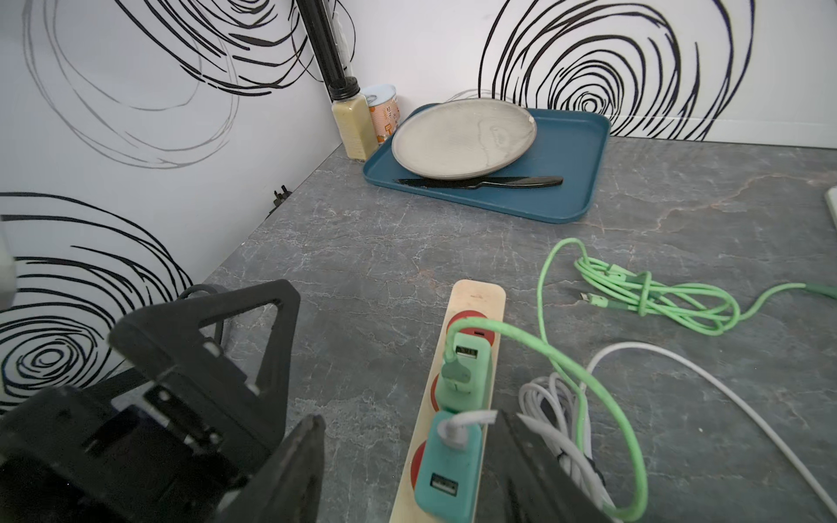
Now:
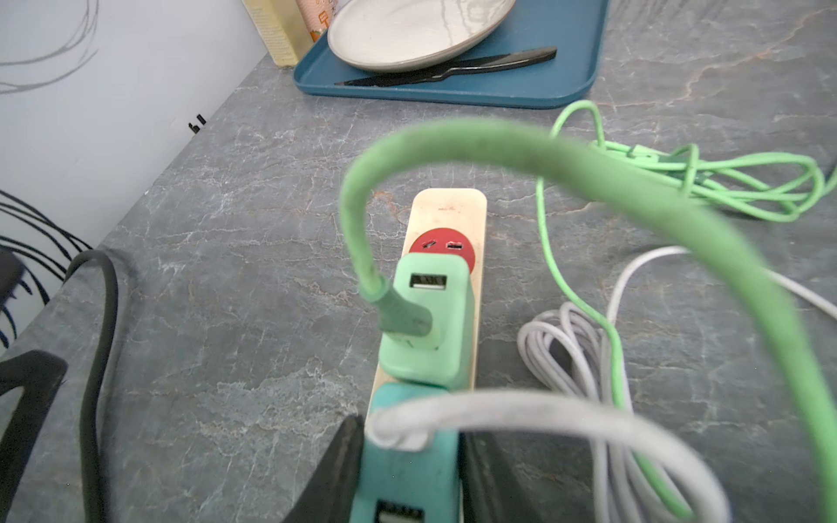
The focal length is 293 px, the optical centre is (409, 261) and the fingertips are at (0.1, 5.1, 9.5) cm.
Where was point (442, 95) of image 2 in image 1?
[475, 203]
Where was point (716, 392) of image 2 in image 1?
[657, 452]
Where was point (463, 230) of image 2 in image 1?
[487, 314]
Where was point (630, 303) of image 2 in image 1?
[602, 379]
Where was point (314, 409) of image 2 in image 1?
[367, 426]
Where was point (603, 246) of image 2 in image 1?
[586, 335]
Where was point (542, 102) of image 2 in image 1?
[550, 219]
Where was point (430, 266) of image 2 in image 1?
[468, 342]
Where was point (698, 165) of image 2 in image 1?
[650, 288]
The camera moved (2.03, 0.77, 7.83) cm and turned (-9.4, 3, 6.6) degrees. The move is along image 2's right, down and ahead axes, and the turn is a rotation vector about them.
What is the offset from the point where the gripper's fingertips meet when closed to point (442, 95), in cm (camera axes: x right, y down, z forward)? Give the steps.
Match in image 1: (475, 203)
Lens distortion: small, but non-square pixels can throw off triangulation
Estimated depth: about 25.8 cm
Right of the camera: about 2.9 cm
Down from the camera: about -13.6 cm
Offset = (right, down, depth) - fingertips = (2.9, -13.6, 25.8) - (0.1, 5.1, 9.5) = (2.8, -18.7, 16.3) cm
Between the fingers? no
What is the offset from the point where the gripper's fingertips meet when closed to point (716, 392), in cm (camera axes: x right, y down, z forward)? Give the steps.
Match in image 1: (657, 452)
Lens distortion: small
Without the rotation = (657, 452) rotated by (9.4, -3, -6.6) degrees = (630, 359)
Shift in x = 630 - 716 = -86 px
Pixels from centre = 630 - 409 = 221 px
Depth = (focal length * move right - pixels from centre * move ahead) / shift = (293 * 2.03 - 221 * 7.83) / (-86) = (594.79 - 1730.43) / (-86) = -1135.64 / (-86) = 13.2 cm
Right of the camera: about 13.9 cm
Down from the camera: about 5.6 cm
Offset = (right, down, depth) - fingertips = (13.9, 5.6, 13.2) - (0.1, 5.1, 9.5) = (13.8, 0.5, 3.7) cm
Between the fingers? no
